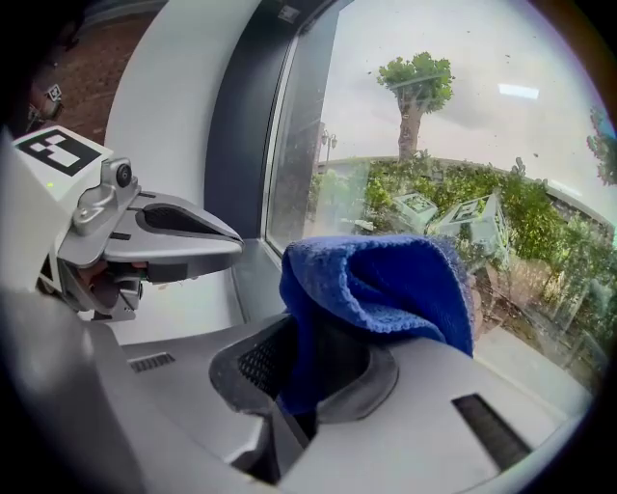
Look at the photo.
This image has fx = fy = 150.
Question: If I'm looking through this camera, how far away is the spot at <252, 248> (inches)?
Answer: 11.5

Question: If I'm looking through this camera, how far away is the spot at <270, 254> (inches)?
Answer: 11.3

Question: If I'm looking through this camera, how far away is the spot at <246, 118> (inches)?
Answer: 8.6

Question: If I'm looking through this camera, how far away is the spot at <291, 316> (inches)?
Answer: 3.8

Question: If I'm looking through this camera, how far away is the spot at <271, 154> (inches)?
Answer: 10.8

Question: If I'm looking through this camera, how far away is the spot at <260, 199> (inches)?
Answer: 11.8

